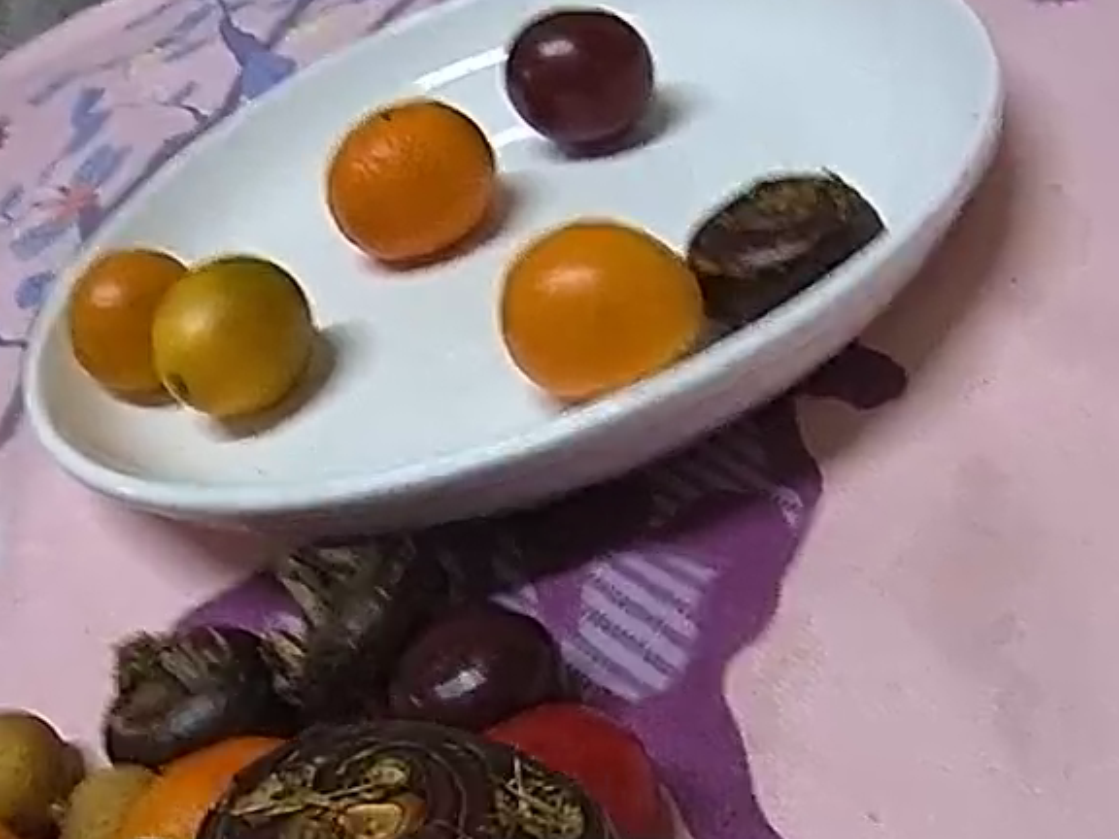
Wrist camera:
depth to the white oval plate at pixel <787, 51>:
0.303m
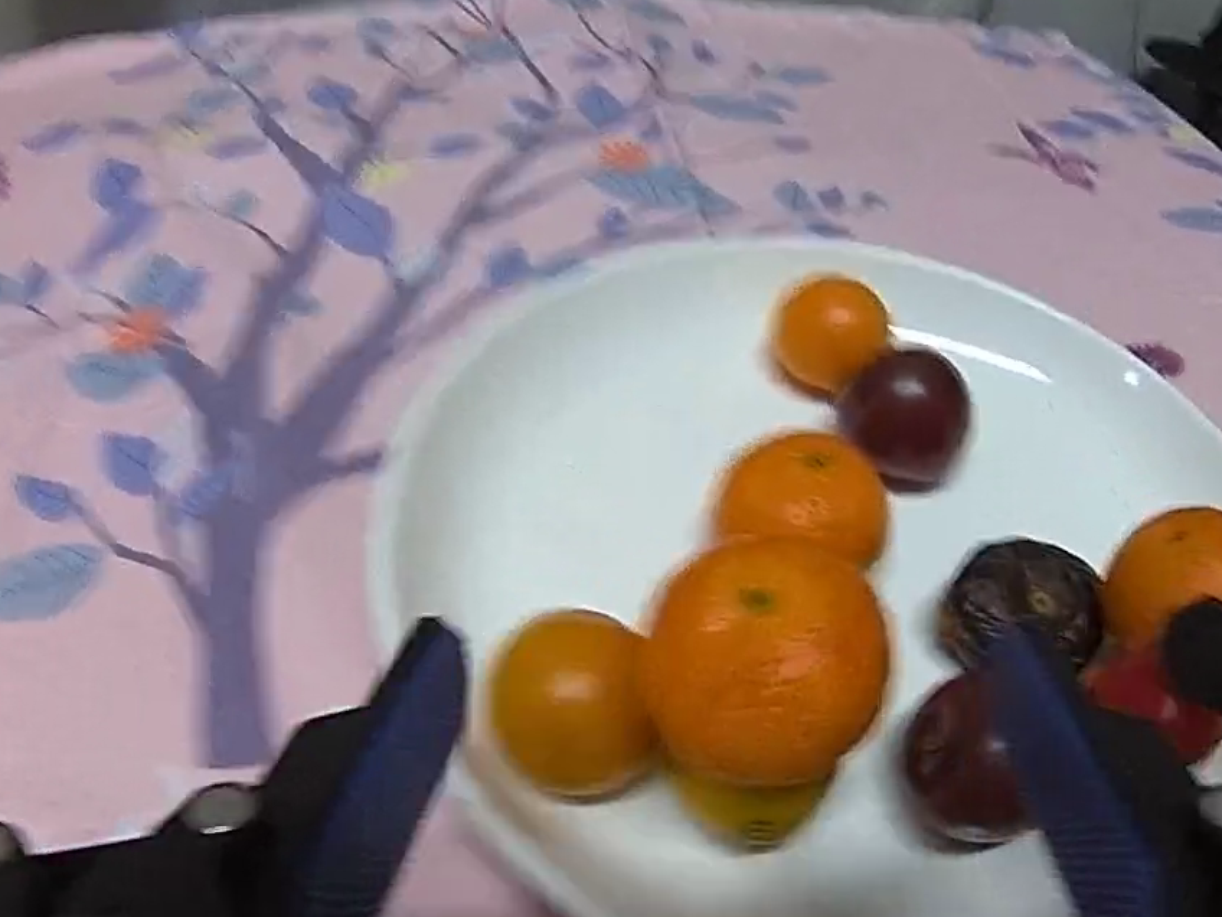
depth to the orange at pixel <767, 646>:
0.140m
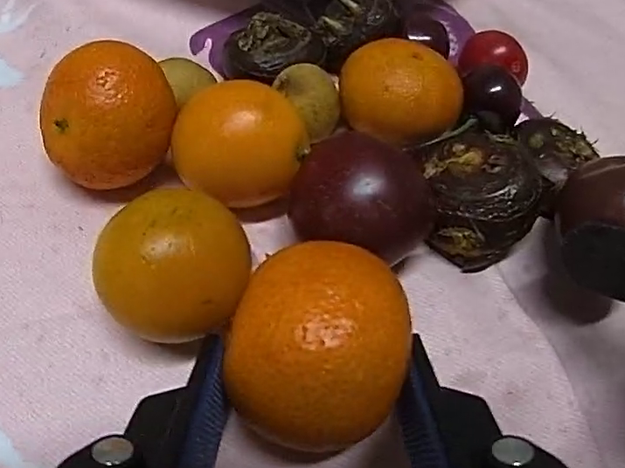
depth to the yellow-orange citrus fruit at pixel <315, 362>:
0.096m
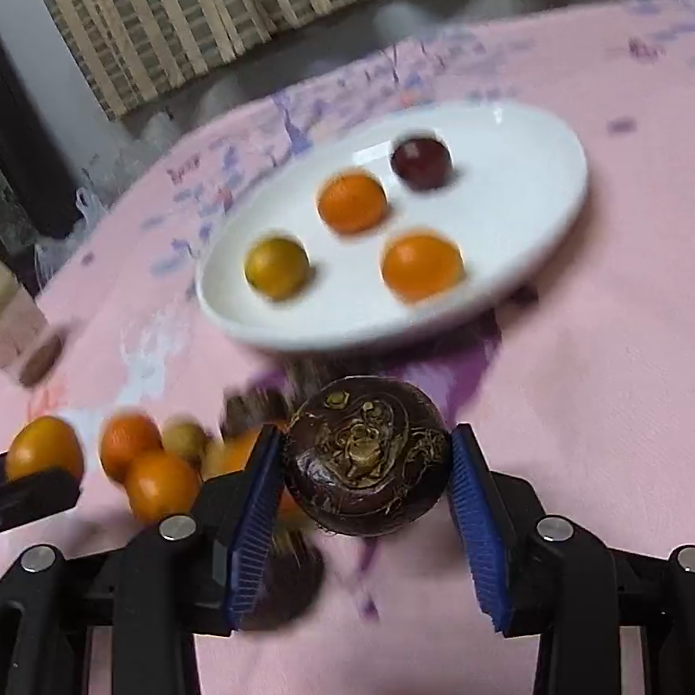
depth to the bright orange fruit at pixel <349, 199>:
0.301m
